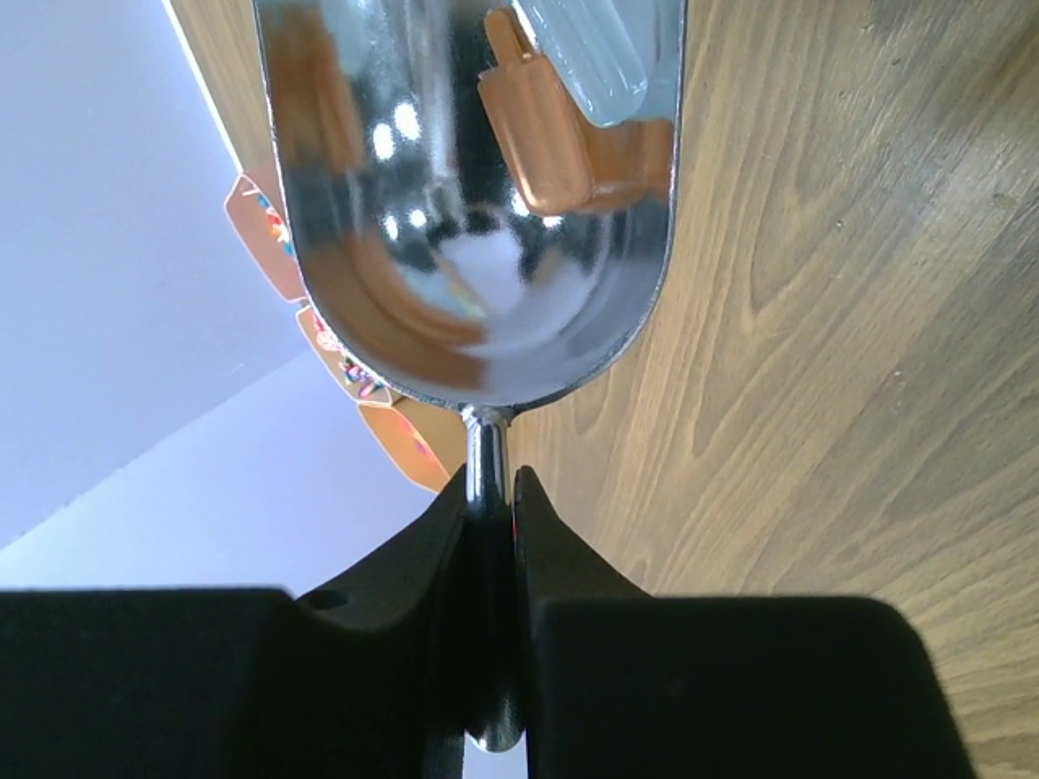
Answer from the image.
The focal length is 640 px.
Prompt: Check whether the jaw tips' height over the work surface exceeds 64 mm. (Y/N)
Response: Y.

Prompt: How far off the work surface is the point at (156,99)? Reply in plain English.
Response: It's 36 mm up.

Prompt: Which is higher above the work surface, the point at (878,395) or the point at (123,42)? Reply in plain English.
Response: The point at (123,42) is higher.

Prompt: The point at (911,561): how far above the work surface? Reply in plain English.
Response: It's 0 mm up.

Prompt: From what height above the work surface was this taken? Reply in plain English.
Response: The camera is at 150 mm.

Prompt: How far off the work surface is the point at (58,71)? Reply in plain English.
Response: It's 92 mm up.

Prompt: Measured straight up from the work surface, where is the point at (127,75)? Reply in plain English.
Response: Its height is 47 mm.

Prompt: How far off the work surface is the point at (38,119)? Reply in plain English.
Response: It's 125 mm up.

